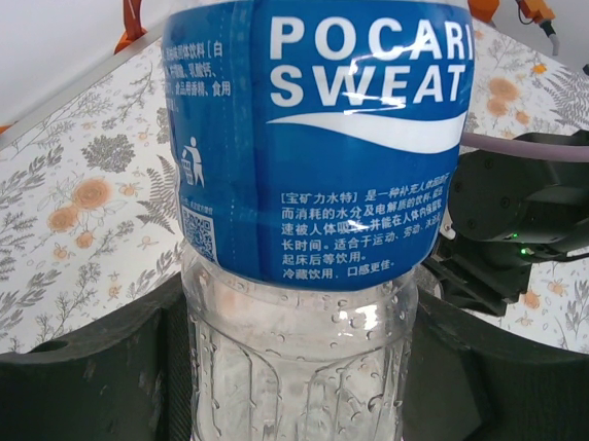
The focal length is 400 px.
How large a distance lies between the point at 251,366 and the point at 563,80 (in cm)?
72.9

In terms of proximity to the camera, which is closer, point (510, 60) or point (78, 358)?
point (78, 358)

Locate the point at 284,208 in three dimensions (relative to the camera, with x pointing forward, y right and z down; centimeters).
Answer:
(6.5, -0.2, -0.2)

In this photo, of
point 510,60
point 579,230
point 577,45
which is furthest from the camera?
point 577,45

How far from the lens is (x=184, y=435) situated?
0.112 m

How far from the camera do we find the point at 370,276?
0.071m

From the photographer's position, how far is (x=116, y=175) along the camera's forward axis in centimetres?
47.8

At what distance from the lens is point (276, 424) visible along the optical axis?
0.317 feet

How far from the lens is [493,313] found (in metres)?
0.372

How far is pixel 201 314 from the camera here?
3.90 inches

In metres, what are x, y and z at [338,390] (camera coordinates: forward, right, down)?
(0.094, 0.010, 0.040)

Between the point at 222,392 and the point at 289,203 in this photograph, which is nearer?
the point at 289,203

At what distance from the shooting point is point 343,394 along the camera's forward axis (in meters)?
0.095

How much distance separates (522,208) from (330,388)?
0.183 m

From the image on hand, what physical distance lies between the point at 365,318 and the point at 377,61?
54 millimetres

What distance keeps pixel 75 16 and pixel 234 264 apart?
1.902ft

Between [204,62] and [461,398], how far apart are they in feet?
0.228

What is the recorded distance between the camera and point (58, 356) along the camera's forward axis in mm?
65

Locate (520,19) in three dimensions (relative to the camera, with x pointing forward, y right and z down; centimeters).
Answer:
(70.1, 39.5, -35.2)

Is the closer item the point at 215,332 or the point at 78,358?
the point at 78,358

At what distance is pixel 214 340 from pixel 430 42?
78 mm

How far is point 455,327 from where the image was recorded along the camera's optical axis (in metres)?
0.085

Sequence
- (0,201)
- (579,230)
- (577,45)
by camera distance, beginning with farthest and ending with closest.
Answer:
(577,45), (0,201), (579,230)
